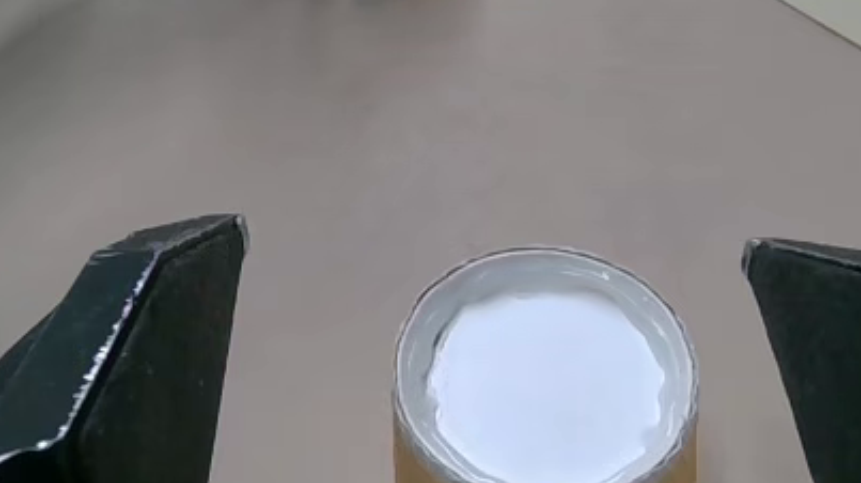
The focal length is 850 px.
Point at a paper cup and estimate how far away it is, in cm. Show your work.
Location: (545, 368)
Opposite edges: (396, 431), (695, 431)
Size in pixels = 695 - 396 = 299 px
True size ~ 4.9 cm
Depth = focal length * true size / size in pixels = 850 * 4.9 / 299 = 13.9 cm
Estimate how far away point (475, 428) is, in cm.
14.2
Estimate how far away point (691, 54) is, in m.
0.33
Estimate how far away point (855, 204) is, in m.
0.27
